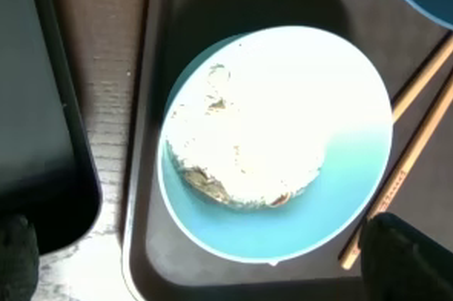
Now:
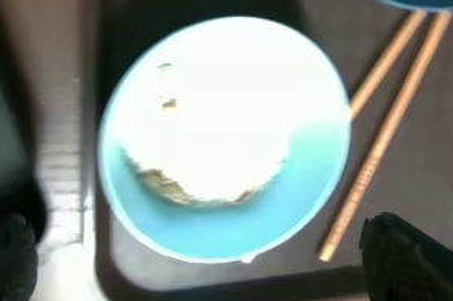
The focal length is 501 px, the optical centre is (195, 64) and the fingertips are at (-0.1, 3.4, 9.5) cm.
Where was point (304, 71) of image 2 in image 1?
[351, 83]
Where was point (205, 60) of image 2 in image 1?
[261, 66]
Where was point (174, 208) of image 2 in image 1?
[213, 206]
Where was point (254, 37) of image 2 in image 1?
[309, 48]
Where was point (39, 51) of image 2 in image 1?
[96, 42]
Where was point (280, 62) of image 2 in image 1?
[331, 73]
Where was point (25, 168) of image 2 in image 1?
[72, 157]
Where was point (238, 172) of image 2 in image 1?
[277, 176]
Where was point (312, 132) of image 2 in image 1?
[348, 142]
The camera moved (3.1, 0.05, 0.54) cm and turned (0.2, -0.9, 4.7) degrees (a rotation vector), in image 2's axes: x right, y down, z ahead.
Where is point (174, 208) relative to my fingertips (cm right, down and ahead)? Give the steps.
Match in image 1: (213, 206)
Lens distortion: small
Corrected for the turn = (213, 206) rotated by (-0.2, 0.9, -4.7) degrees = (233, 206)
Shift in x = 233 − 174 = 59 px
Pixels from centre = 233 − 195 = 38 px
Depth = (focal length × move right − pixels from centre × move ahead) ÷ shift = (501 × 3.1 − 38 × 0.54) ÷ 59 = (1553.1 − 20.52) ÷ 59 = 1532.58 ÷ 59 = 26.0 cm
Right of the camera = (x − centre x) × depth ÷ focal length = (174 − 195) × 26.0 ÷ 501 = -1.1 cm
Down from the camera = (y − centre y) × depth ÷ focal length = (208 − 64) × 26.0 ÷ 501 = 7.5 cm
Offset = (right, down, depth) − fingertips = (-1.1, 7.5, 26.0) − (-0.1, 3.4, 9.5) = (-1.0, 4.1, 16.5) cm
Between the fingers? no
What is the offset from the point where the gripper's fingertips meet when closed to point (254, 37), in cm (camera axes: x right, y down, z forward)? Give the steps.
Match in image 1: (309, 48)
Lens distortion: small
Corrected for the turn = (309, 48) rotated by (-0.2, 0.9, -4.7) degrees = (316, 40)
Shift in x = 316 − 254 = 62 px
Pixels from centre = 316 − 195 = 121 px
Depth = (focal length × move right − pixels from centre × move ahead) ÷ shift = (501 × 3.1 − 121 × 0.54) ÷ 62 = (1553.1 − 65.34) ÷ 62 = 1487.76 ÷ 62 = 24.0 cm
Right of the camera = (x − centre x) × depth ÷ focal length = (254 − 195) × 24.0 ÷ 501 = 2.8 cm
Down from the camera = (y − centre y) × depth ÷ focal length = (37 − 64) × 24.0 ÷ 501 = -1.3 cm
Offset = (right, down, depth) − fingertips = (2.8, -1.3, 24.0) − (-0.1, 3.4, 9.5) = (2.9, -4.7, 14.5) cm
Between the fingers? no
